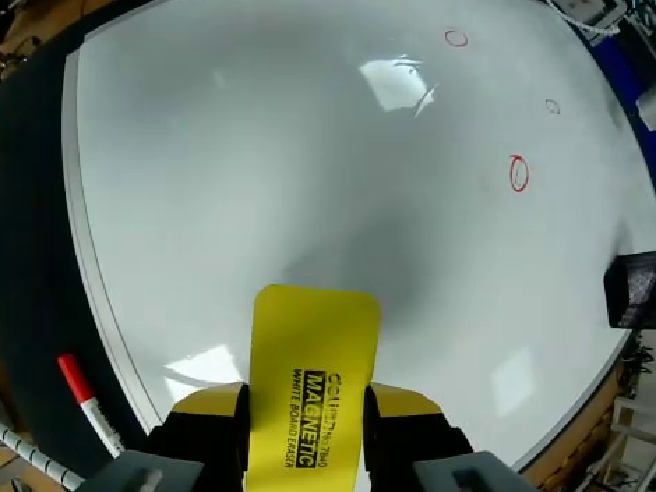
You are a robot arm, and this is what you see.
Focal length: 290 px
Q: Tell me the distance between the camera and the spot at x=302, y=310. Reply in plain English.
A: Its depth is about 3.9 inches.
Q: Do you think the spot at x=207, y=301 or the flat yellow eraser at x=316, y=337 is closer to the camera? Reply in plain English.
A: It looks like the flat yellow eraser at x=316, y=337 is nearer.
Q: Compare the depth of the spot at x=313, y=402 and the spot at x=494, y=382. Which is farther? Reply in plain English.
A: My answer is the spot at x=494, y=382.
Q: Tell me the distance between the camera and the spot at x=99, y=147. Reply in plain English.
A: Close to 6.4 inches.
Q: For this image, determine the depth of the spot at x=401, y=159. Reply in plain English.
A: The spot at x=401, y=159 sits about 7.7 inches away.
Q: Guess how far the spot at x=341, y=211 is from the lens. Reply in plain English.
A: I'd estimate 7.2 inches.
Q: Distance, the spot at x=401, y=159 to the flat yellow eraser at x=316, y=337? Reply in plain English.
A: About 5.7 inches, straight-line.
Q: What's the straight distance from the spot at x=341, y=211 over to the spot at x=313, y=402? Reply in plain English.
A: Estimated: 4.7 inches.
